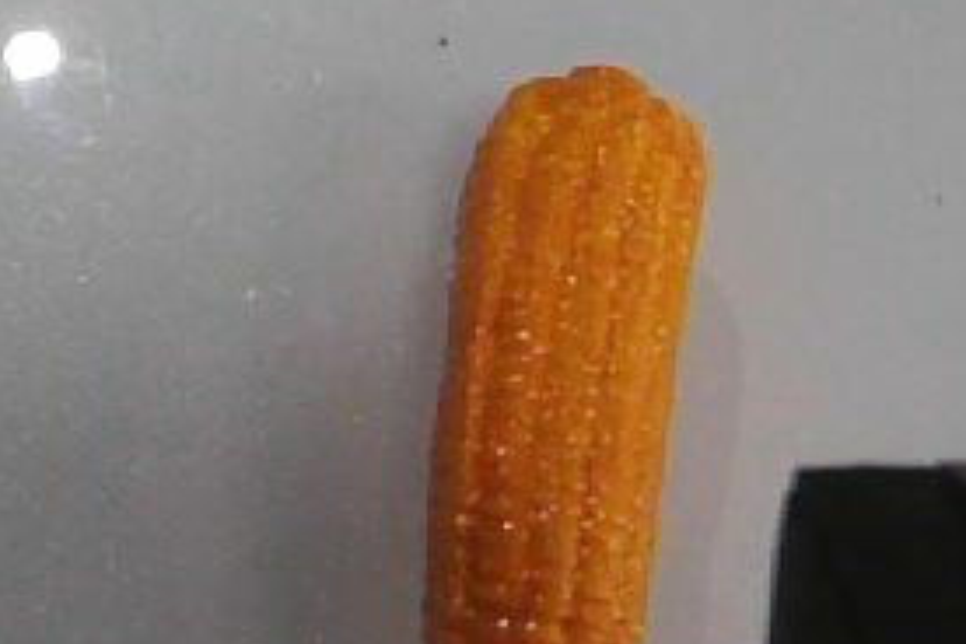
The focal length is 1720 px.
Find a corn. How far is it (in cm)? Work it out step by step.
Location: (586, 187)
Opposite edges: (438, 426), (663, 457)
Size in the image = sqrt((663 - 438)^2 + (457 - 426)^2) = 227 px
Actual size ≈ 4.0 cm
Depth = focal length * actual size / size in the image = 1720 * 4.0 / 227 = 30.3 cm
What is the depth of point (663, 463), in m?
0.309
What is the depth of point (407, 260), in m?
0.358
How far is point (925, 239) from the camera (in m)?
0.358
